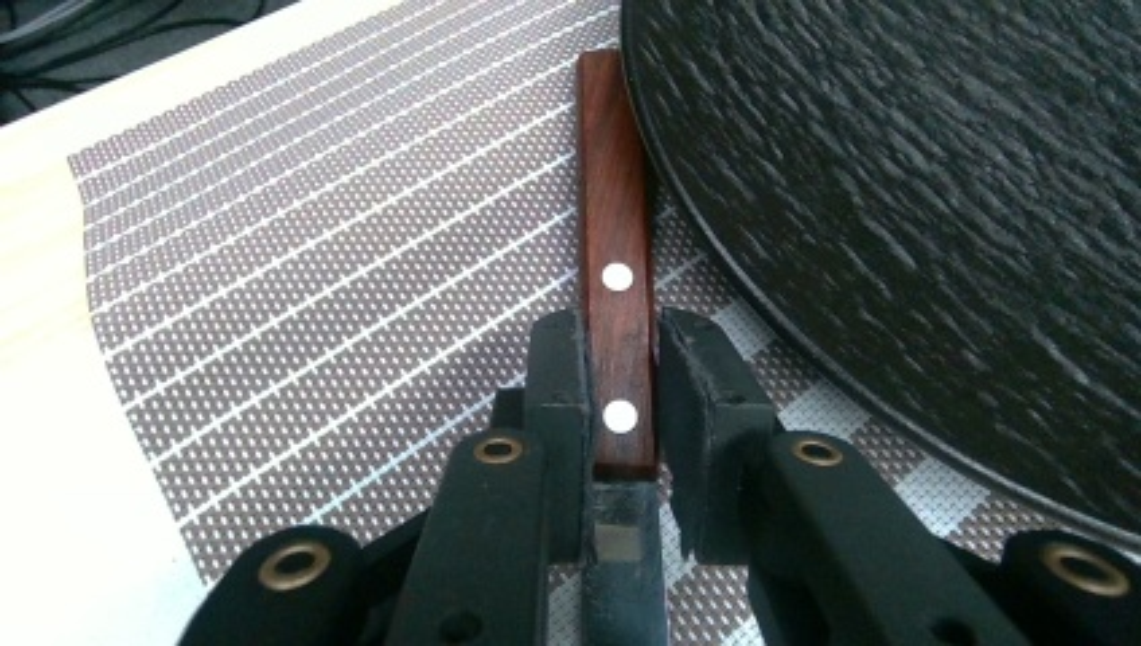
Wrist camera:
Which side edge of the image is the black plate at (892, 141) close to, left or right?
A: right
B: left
A
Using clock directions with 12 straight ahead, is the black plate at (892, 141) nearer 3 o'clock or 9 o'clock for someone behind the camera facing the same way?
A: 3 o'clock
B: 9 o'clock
A
